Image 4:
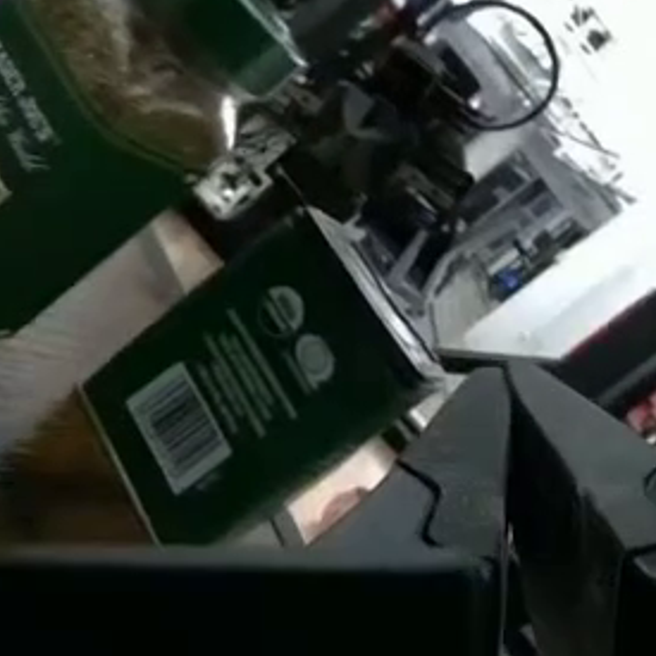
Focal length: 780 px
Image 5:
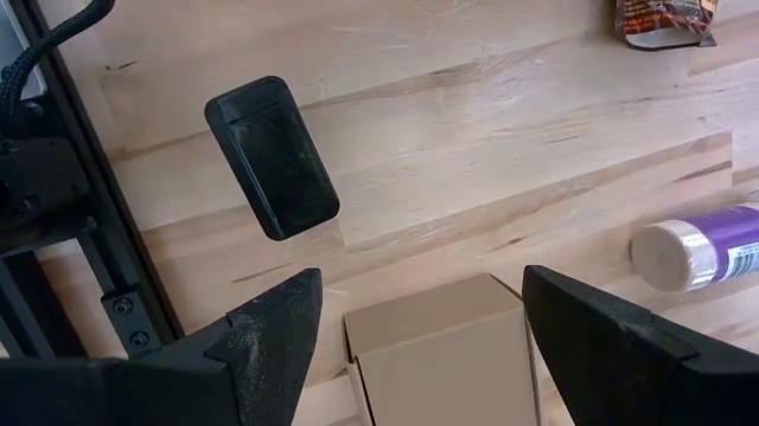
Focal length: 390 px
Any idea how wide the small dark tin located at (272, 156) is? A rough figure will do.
3 centimetres.
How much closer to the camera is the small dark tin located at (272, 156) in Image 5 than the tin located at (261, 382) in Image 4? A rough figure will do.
5 centimetres.
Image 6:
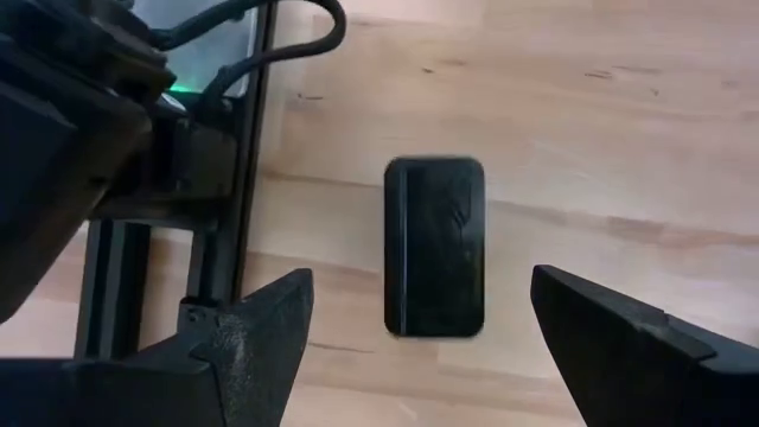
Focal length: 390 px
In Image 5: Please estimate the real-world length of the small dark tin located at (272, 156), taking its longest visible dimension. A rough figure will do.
6 centimetres.
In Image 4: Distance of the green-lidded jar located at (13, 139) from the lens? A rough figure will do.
15 centimetres.
